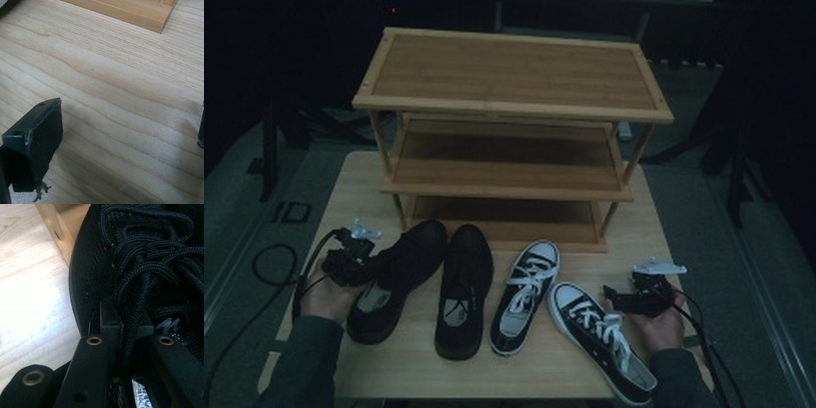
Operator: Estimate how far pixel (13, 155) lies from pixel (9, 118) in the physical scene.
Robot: about 2.2 inches
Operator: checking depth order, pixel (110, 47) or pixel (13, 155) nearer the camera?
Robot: pixel (13, 155)
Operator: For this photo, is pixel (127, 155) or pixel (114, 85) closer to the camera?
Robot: pixel (127, 155)
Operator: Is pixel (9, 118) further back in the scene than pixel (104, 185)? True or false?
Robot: true
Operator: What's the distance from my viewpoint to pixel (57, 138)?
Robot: about 3.5 inches
